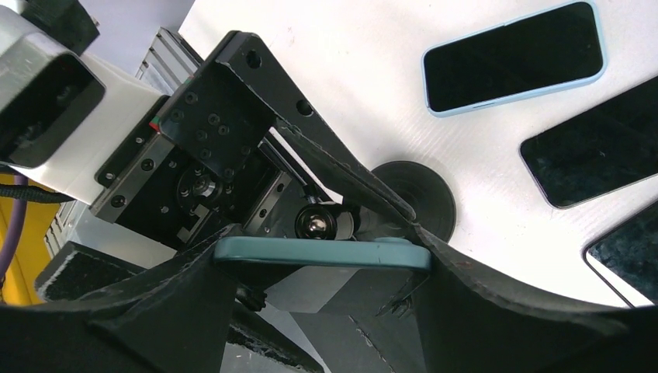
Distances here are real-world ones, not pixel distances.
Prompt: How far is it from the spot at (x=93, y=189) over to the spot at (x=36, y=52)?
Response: 0.067 m

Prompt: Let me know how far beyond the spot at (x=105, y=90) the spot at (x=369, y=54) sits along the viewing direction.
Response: 0.256 m

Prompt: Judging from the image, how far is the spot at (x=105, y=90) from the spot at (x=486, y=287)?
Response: 0.163 m

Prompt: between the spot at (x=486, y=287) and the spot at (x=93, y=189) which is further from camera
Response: the spot at (x=93, y=189)

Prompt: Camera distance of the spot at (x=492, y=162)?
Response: 0.327 m

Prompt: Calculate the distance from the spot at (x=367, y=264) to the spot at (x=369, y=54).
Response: 0.349 m

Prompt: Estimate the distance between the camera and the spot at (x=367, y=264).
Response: 0.107 m

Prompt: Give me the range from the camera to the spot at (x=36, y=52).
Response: 0.105 m

